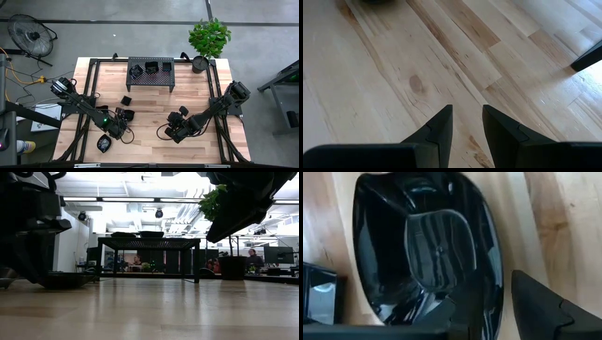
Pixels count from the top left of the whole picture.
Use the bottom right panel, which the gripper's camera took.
Which is in closer range of the fingertips, the wavy-edged dish @ (430,255) or the small square dish @ (305,298)?
That would be the wavy-edged dish.
